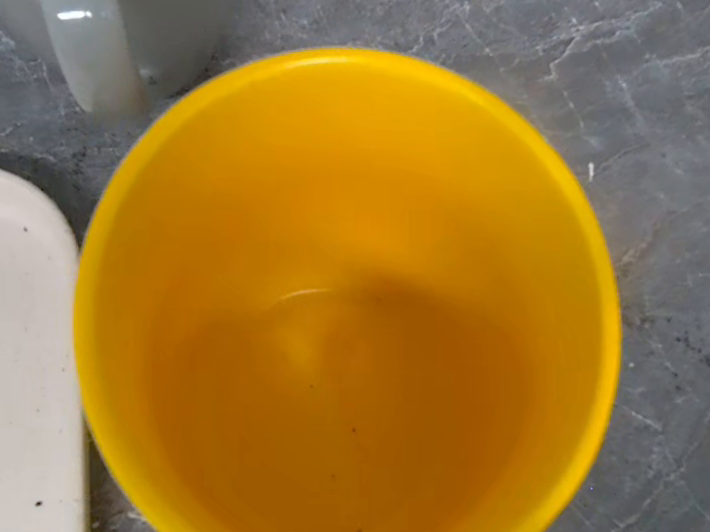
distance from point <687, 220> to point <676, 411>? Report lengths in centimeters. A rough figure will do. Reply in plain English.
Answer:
Approximately 6 centimetres.
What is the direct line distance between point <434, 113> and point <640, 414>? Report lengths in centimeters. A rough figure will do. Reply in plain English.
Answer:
That's roughly 14 centimetres.
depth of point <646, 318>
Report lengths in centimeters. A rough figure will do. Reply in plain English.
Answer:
The depth is 21 centimetres.
